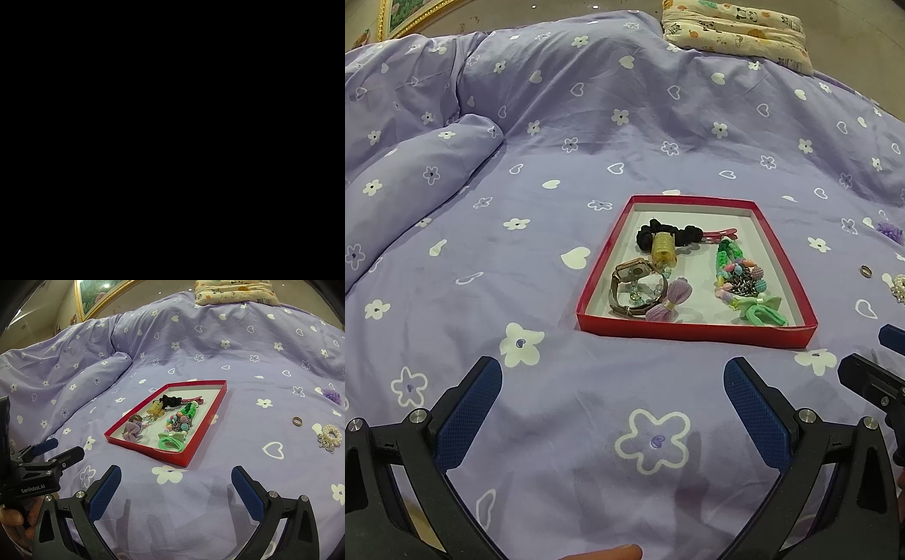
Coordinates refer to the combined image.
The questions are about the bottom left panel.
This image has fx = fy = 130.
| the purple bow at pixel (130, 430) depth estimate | 24.2 centimetres |
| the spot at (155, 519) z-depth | 10.8 centimetres |
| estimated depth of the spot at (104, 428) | 33.3 centimetres |
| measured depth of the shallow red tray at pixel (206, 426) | 22.6 centimetres |
